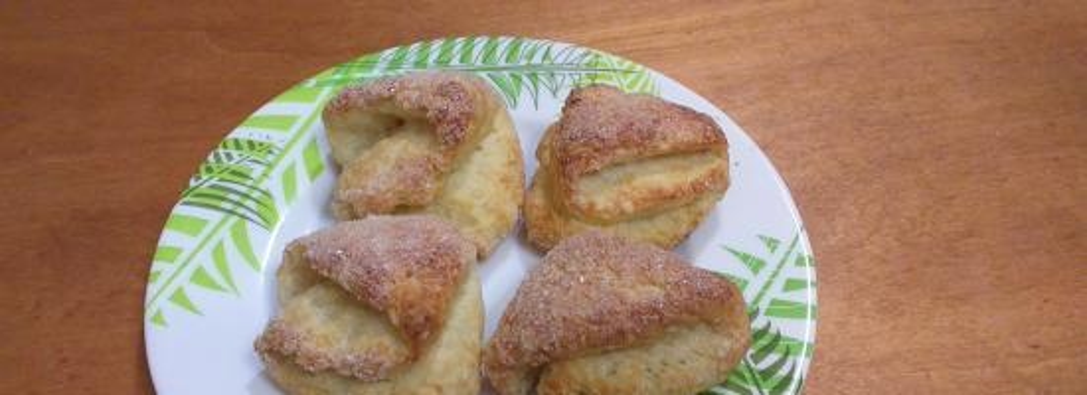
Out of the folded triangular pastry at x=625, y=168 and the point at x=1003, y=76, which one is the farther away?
point at x=1003, y=76

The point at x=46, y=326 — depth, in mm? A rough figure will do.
449

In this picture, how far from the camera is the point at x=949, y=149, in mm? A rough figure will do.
505

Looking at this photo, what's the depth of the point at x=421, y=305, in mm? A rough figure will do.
391

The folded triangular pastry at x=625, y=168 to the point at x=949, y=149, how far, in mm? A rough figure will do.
145

